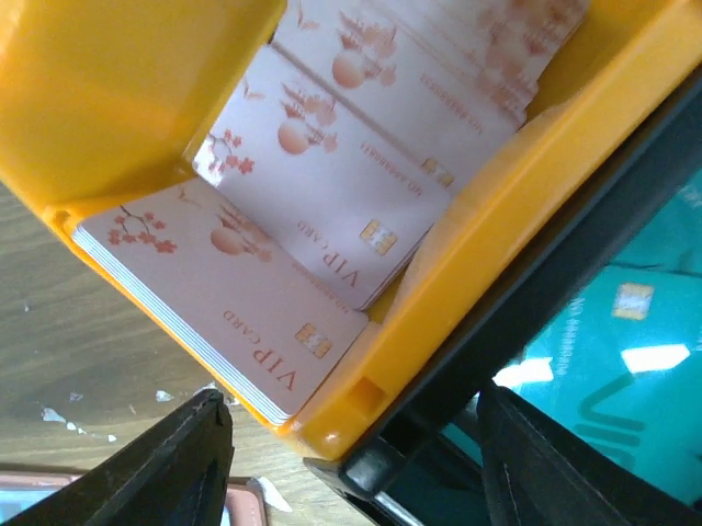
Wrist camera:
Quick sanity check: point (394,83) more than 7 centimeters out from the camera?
Yes
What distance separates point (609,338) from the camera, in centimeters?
13.7 centimeters
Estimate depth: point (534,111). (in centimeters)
13.1 centimeters
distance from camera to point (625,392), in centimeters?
13.8 centimeters
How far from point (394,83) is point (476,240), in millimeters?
80 millimeters
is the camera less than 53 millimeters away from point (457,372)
No
